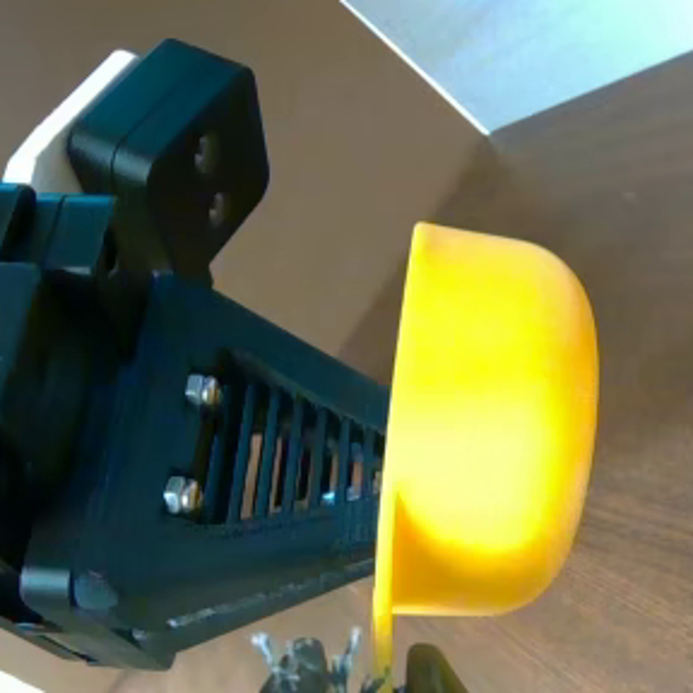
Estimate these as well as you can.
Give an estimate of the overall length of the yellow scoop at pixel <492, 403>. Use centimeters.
5.6 cm
